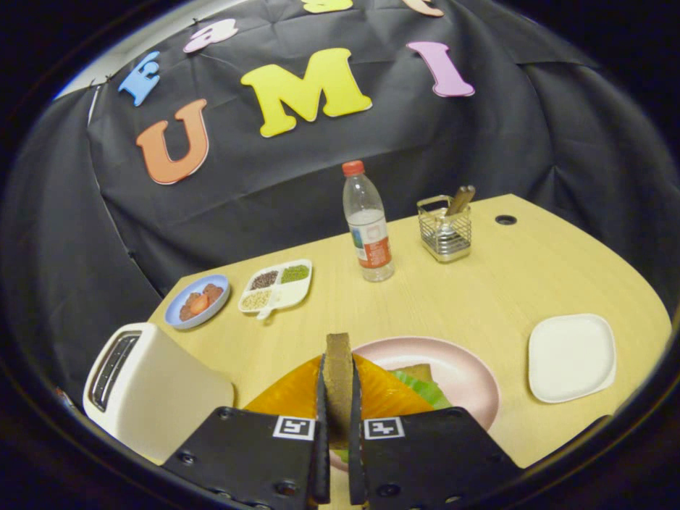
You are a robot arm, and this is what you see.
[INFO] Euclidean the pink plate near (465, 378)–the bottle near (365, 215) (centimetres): 28.2
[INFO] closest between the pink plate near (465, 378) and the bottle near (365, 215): pink plate
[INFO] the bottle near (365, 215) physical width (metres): 0.056
